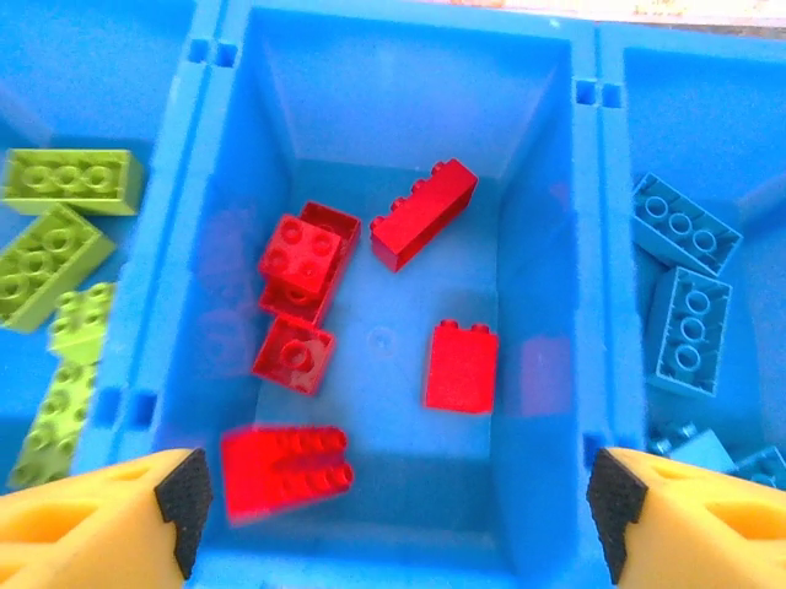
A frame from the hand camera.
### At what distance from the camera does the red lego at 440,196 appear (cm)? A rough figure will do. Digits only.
26

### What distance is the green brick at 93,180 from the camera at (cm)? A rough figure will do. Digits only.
26

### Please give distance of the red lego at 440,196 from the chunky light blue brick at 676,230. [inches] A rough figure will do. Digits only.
6

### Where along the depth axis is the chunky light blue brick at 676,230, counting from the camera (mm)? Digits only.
276

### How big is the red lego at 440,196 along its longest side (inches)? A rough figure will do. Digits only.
3

